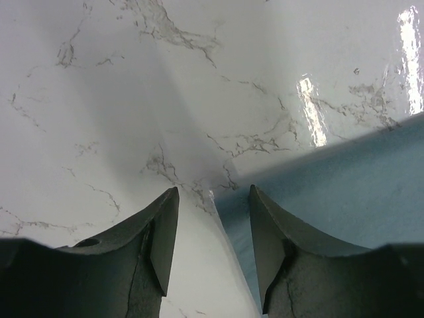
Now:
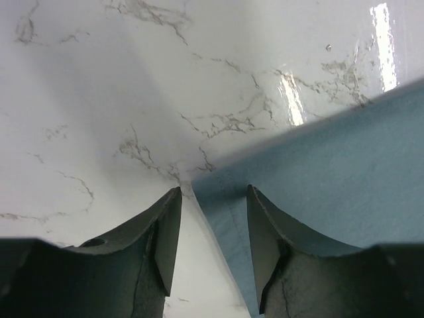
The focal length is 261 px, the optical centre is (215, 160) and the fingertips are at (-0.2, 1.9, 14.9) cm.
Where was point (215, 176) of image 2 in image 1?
[238, 196]
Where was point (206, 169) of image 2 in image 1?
[229, 187]
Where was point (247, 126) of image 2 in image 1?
[271, 146]
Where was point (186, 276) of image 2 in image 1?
[204, 289]
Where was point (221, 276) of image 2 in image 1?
[240, 292]
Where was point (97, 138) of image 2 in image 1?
[125, 155]
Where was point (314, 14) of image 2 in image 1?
[343, 38]
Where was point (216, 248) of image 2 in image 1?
[235, 264]
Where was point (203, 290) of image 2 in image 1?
[221, 304]
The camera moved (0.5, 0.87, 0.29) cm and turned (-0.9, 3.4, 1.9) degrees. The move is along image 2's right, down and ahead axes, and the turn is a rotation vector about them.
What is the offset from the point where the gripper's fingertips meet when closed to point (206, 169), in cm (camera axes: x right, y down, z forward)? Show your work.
Match in image 1: (229, 187)
Lens distortion: small
With the camera's turn undone = (229, 187) rotated by (0.9, -3.4, -1.9) degrees = (214, 183)
Parallax in y = 183 − 169 = 14 px
Pixels from centre = 183 − 160 = 23 px
Depth = (focal length × move down − pixels from centre × move ahead) / parallax = (261 × 0.87 − 23 × 0.29) / 14 = (227.07 − 6.67) / 14 = 220.4 / 14 = 15.7 cm
Right of the camera = (x − centre x) × depth / focal length = (206 − 215) × 15.7 / 261 = -0.5 cm
Down from the camera = (y − centre y) × depth / focal length = (169 − 160) × 15.7 / 261 = 0.5 cm
Offset = (right, down, depth) − fingertips = (-0.5, 0.5, 15.7) − (-0.2, 1.9, 14.9) = (-0.3, -1.4, 0.8) cm
Would the fingertips close on that exact spot? maybe
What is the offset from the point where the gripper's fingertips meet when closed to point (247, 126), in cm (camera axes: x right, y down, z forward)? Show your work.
Match in image 1: (271, 146)
Lens distortion: small
With the camera's turn undone = (271, 146) rotated by (0.9, -3.4, -1.9) degrees = (254, 140)
Parallax in y = 140 − 126 = 14 px
Pixels from centre = 140 − 160 = -20 px
Depth = (focal length × move down − pixels from centre × move ahead) / parallax = (261 × 0.87 − (-20) × 0.29) / 14 = (227.07 − (-5.8)) / 14 = 232.87 / 14 = 16.6 cm
Right of the camera = (x − centre x) × depth / focal length = (247 − 215) × 16.6 / 261 = 2.0 cm
Down from the camera = (y − centre y) × depth / focal length = (126 − 160) × 16.6 / 261 = -2.2 cm
Offset = (right, down, depth) − fingertips = (2.0, -2.2, 16.6) − (-0.2, 1.9, 14.9) = (2.2, -4.1, 1.7) cm
Would the fingertips close on that exact spot? no
